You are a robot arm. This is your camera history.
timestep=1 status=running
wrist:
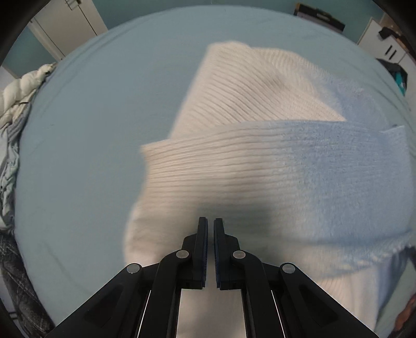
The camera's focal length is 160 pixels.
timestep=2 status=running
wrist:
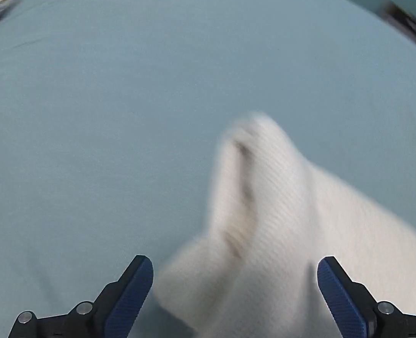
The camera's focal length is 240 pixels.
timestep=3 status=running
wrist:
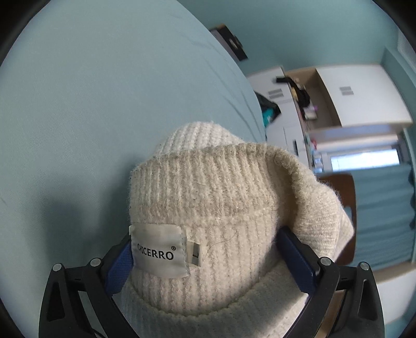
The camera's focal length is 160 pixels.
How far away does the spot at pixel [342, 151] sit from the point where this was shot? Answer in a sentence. The camera is separated from the spot at pixel [342, 151] by 1327 mm.
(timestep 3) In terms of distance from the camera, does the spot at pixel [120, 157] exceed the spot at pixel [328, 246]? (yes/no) Yes
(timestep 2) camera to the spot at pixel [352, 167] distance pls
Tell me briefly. The depth of the spot at pixel [352, 167] is 235 mm.
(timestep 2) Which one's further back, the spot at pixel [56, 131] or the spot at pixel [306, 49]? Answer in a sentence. Of the spot at pixel [56, 131] and the spot at pixel [306, 49], the one farther from the camera is the spot at pixel [306, 49].
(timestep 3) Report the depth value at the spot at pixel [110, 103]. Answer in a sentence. The distance between the lens and the spot at pixel [110, 103] is 168 mm.
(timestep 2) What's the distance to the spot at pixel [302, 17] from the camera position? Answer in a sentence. In camera coordinates, the spot at pixel [302, 17] has a depth of 369 mm.
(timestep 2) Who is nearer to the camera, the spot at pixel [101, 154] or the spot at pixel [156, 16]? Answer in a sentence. Between the spot at pixel [101, 154] and the spot at pixel [156, 16], the one that comes first in depth is the spot at pixel [101, 154].
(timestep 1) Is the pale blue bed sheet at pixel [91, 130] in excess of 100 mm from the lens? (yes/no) Yes
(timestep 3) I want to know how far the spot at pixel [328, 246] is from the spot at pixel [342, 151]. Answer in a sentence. The direct distance between the spot at pixel [328, 246] and the spot at pixel [342, 151] works out to 1909 mm.
